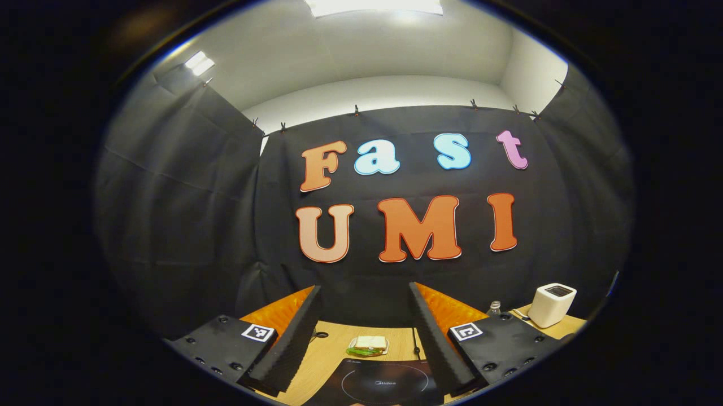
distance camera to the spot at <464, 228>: 61 centimeters.
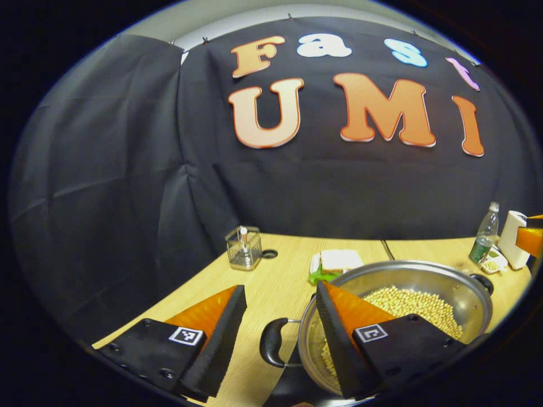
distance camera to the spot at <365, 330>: 5 centimeters.
